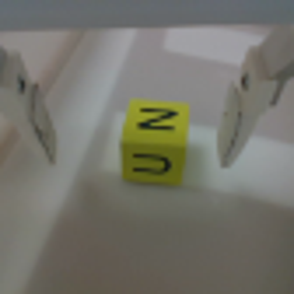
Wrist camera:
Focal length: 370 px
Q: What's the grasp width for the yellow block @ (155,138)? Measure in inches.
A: 1.3 in
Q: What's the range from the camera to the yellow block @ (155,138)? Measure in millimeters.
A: 200 mm
